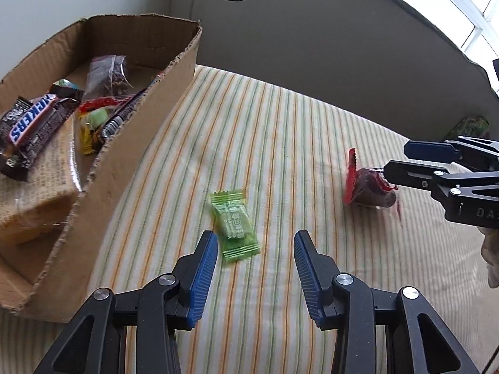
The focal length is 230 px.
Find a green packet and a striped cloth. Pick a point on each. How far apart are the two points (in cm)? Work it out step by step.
Green packet: pixel (238, 236), depth ~ 14.4 cm
Striped cloth: pixel (255, 353), depth ~ 10.8 cm
Gap in the image plane ~ 6.9 cm
Depth gap = 14.4 - 10.8 = 3.6 cm
Total distance = sqrt(gap in the image plane**2 + depth gap**2) = sqrt(6.9**2 + 3.6**2) = 7.8 cm
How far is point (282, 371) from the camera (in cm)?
10.4
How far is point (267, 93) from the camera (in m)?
0.238
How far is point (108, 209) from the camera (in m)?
0.113
